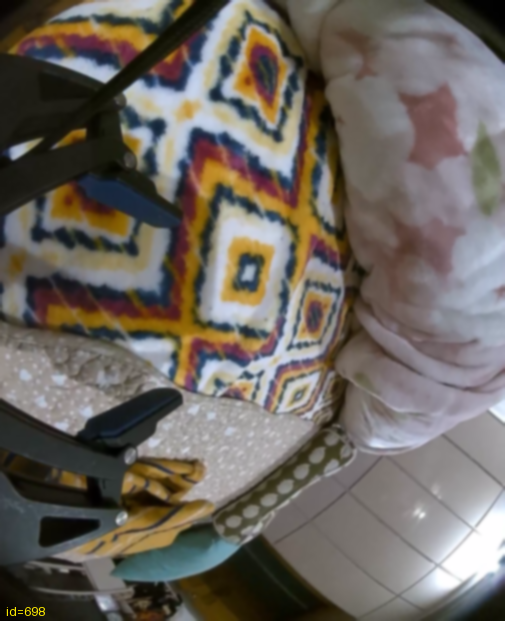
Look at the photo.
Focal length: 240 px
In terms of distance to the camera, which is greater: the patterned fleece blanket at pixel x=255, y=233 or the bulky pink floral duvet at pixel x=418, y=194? The patterned fleece blanket
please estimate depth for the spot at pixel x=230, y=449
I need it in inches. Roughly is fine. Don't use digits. Eleven inches
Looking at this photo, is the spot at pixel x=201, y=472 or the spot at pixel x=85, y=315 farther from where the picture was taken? The spot at pixel x=201, y=472
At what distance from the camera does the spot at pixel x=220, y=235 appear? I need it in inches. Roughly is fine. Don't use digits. Six inches
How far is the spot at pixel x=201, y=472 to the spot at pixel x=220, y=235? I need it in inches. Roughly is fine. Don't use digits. Ten inches
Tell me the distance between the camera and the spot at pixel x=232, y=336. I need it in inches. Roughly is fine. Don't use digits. Eight inches
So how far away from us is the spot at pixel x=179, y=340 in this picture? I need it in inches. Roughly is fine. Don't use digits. Seven inches
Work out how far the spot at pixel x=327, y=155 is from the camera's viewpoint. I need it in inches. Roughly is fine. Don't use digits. Six inches
